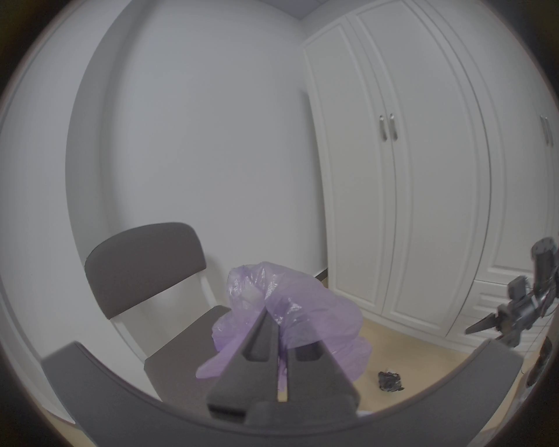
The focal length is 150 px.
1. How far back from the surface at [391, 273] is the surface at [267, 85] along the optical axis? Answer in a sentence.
The camera's distance to the surface at [267, 85] is greater than its distance to the surface at [391, 273] by 17.5 cm.
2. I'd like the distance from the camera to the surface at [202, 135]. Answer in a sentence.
The surface at [202, 135] is at a depth of 61.9 cm.
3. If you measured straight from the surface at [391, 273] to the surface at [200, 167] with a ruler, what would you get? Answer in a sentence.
The real-world distance between the surface at [391, 273] and the surface at [200, 167] is approximately 105.9 cm.
